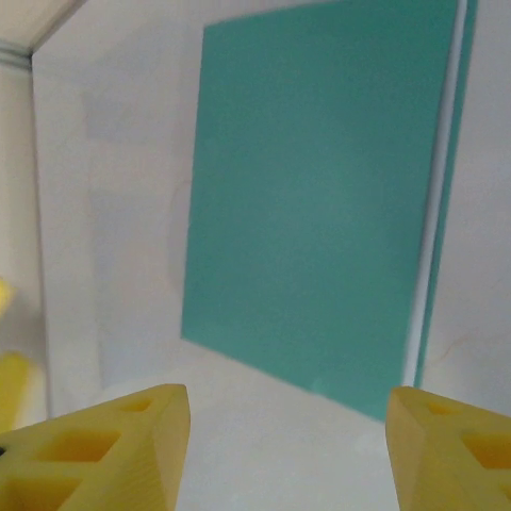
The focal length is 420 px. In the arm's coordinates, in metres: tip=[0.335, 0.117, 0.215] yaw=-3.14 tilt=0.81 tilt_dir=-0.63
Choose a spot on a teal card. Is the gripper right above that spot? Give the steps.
Teal card: pixel (320, 95)
Going straight down, the gripper lands at: (505, 306)
Gap right in the image ≈ -0.135 m
Gap up in the image ≈ 0.153 m
Image right, in the arm's axes = (cos(yaw), sin(yaw)) = (cos(-3.14), sin(-3.14)) = (-1.000, -0.002)
Image up, in the arm's axes = (-sin(yaw), cos(yaw)) = (0.002, -1.000)
Move = gap right × image right + gap up × image up = -0.135 × (-1.000, -0.002) + 0.153 × (0.002, -1.000) = (0.135, -0.153) m
Goal = tip + move = (0.335, 0.117) + (0.135, -0.153) = (0.470, -0.036) m
Distance to move = √(0.135² + (-0.153)²) = 0.204 m
Lined up (within 0.02 m)? 0.204 ≥ 0.02, so no
